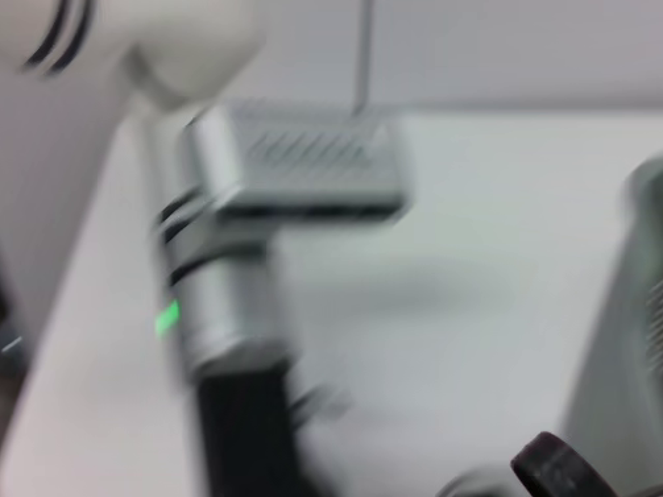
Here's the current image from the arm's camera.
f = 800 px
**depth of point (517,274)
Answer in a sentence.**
The picture puts point (517,274) at a depth of 59.1 cm.

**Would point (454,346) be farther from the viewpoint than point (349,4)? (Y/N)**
N

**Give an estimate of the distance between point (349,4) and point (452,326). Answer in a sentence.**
Point (349,4) and point (452,326) are 32.0 cm apart.

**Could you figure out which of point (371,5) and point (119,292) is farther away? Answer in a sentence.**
Ranking point (371,5) and point (119,292) by depth, the farther comes out as point (371,5).

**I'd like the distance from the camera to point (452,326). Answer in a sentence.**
From the lens, point (452,326) is about 55.9 cm away.

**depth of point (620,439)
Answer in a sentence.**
Point (620,439) is at a depth of 44.6 cm.

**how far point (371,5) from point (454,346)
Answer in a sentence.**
The estimated distance from point (454,346) to point (371,5) is 33.2 cm.

